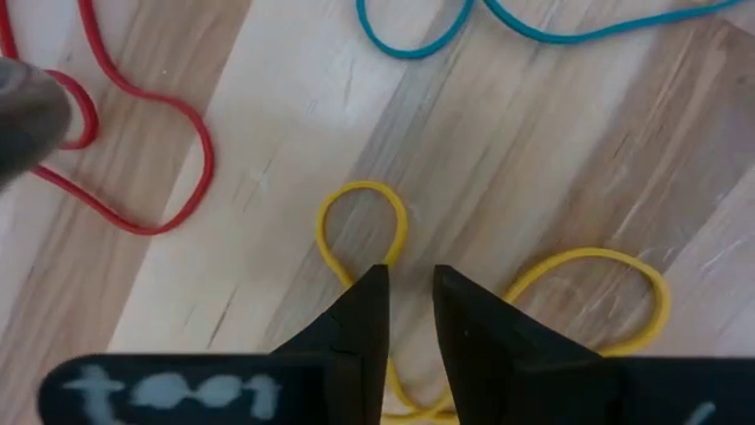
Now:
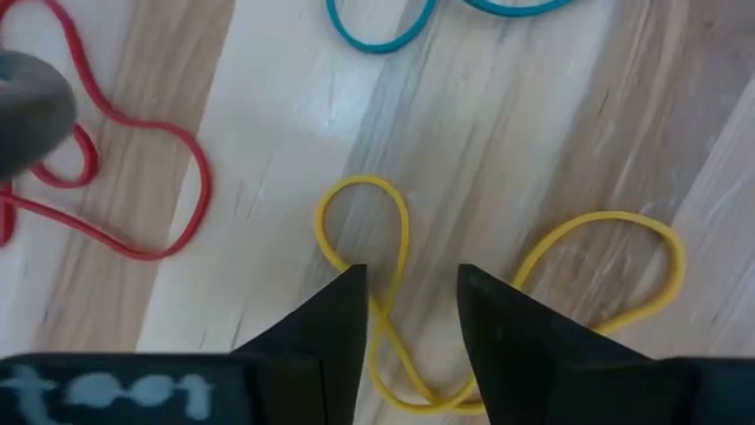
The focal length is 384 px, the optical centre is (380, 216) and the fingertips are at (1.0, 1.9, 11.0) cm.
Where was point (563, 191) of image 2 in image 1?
[566, 224]
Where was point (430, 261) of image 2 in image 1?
[423, 274]
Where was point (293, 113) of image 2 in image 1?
[305, 108]
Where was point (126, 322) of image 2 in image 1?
[111, 293]
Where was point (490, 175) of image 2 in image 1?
[497, 197]
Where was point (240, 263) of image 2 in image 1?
[233, 251]
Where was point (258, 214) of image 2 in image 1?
[259, 203]
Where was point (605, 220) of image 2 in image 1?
[602, 258]
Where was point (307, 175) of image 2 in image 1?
[312, 172]
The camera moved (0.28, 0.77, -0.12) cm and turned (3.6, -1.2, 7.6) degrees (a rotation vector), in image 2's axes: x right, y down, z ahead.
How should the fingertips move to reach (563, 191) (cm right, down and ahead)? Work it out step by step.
Match in image 1: (566, 224)
Lens distortion: small
With the camera's turn undone = (566, 224) rotated by (-3.6, 1.2, -7.6) degrees = (577, 223)
Disparity in y = 223 - 191 = 32 px
Pixels from centre = 223 - 216 = 7 px
Depth = (focal length * move down - pixels from centre * move ahead) / disparity = (384 * 0.77 - 7 * (-0.12)) / 32 = (295.68 - (-0.84)) / 32 = 296.52 / 32 = 9.3 cm
Right of the camera = (x - centre x) * depth / focal length = (563 - 380) * 9.3 / 384 = 4.4 cm
Down from the camera = (y - centre y) * depth / focal length = (191 - 216) * 9.3 / 384 = -0.6 cm
From the fingertips = (right, down, depth) - fingertips = (4.4, -0.6, 9.3) - (1.0, 1.9, 11.0) = (3.4, -2.5, -1.7) cm
Would the fingertips close on that exact spot? no
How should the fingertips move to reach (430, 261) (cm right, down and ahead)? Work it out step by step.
Match in image 1: (423, 274)
Lens distortion: small
With the camera's turn undone = (423, 274) rotated by (-3.6, 1.2, -7.6) degrees = (441, 292)
Disparity in y = 292 - 261 = 31 px
Pixels from centre = 292 - 216 = 76 px
Depth = (focal length * move down - pixels from centre * move ahead) / disparity = (384 * 0.77 - 76 * (-0.12)) / 31 = (295.68 - (-9.12)) / 31 = 304.8 / 31 = 9.8 cm
Right of the camera = (x - centre x) * depth / focal length = (430 - 380) * 9.8 / 384 = 1.3 cm
Down from the camera = (y - centre y) * depth / focal length = (261 - 216) * 9.8 / 384 = 1.1 cm
From the fingertips = (right, down, depth) - fingertips = (1.3, 1.1, 9.8) - (1.0, 1.9, 11.0) = (0.3, -0.8, -1.2) cm
Would the fingertips close on that exact spot? maybe
